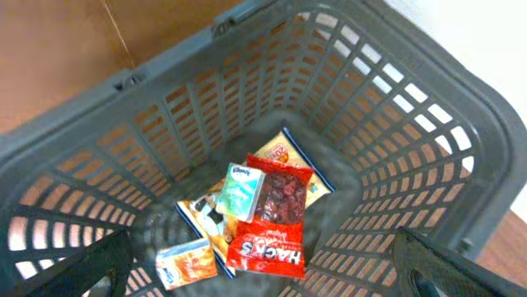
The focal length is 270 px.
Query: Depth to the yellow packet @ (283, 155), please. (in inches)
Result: 17.6
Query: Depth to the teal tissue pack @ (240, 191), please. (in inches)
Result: 14.7
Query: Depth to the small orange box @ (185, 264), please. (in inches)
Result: 14.3
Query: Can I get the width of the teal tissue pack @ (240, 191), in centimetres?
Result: 5.0
